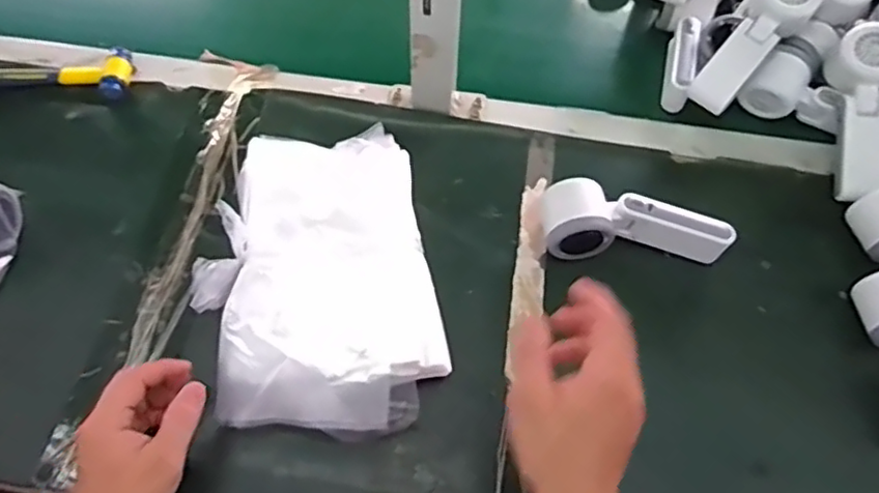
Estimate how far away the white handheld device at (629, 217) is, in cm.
57.3
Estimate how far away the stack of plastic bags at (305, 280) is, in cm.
53.1
